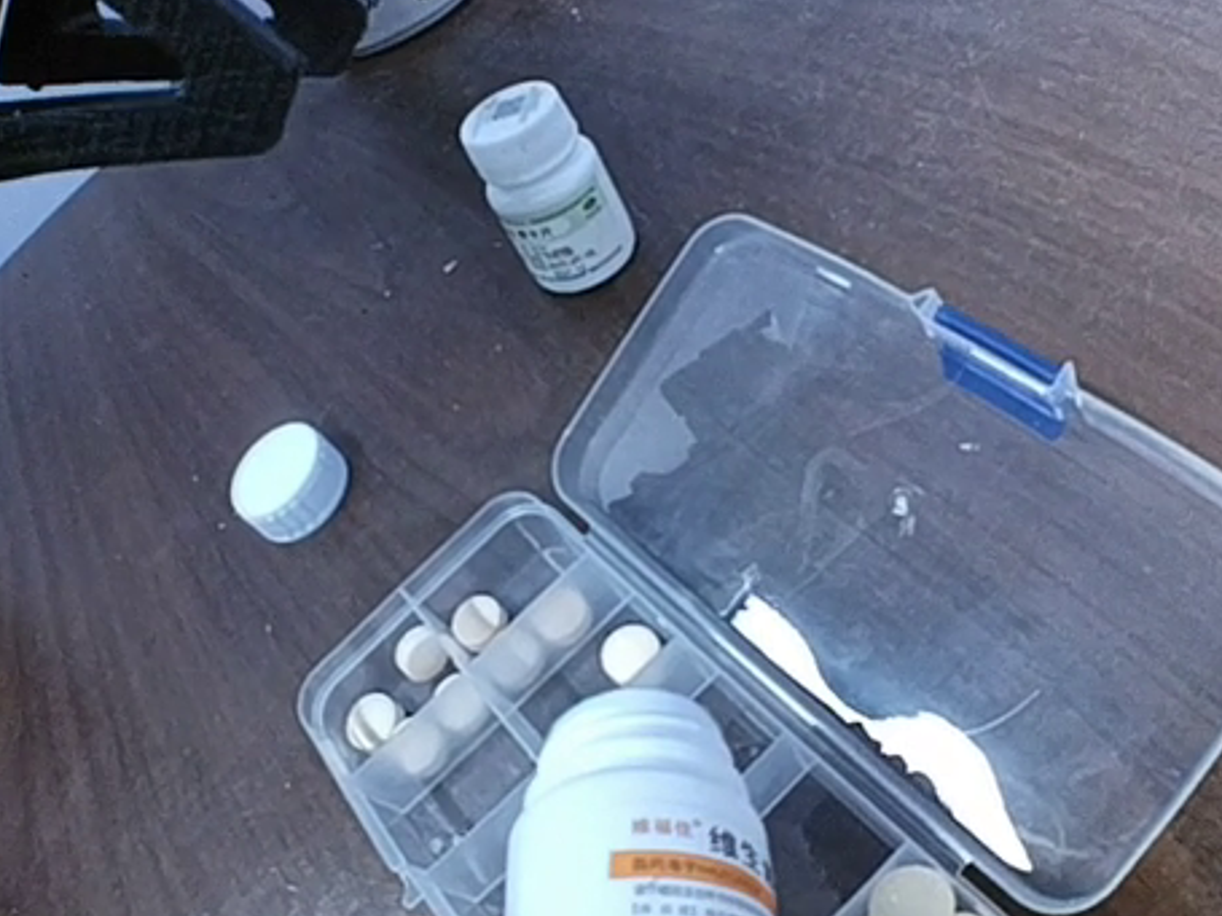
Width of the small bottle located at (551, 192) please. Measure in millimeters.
I'd estimate 28 mm.
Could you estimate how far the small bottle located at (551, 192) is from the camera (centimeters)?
The depth is 20.7 cm.
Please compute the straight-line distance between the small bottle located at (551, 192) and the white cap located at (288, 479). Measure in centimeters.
Around 9.4 cm.
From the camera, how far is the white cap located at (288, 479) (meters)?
Around 0.214 m.
